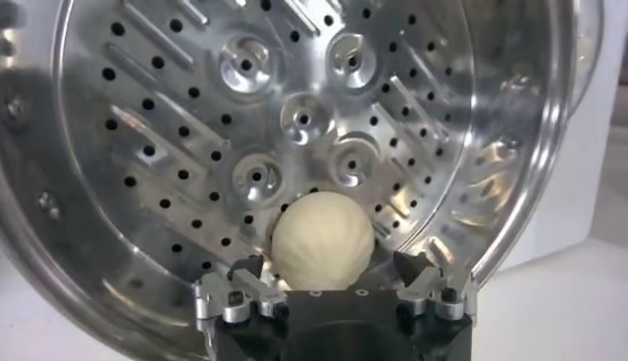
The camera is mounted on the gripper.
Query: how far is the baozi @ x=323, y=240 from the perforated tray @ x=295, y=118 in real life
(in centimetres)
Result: 9.0 cm
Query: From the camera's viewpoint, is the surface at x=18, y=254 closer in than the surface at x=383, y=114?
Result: Yes
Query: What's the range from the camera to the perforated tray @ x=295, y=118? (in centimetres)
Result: 22.5 cm
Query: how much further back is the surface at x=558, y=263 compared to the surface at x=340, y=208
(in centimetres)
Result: 32.8 cm
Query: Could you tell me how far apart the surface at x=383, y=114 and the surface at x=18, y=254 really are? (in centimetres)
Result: 22.3 cm
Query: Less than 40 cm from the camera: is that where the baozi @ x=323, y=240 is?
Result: Yes
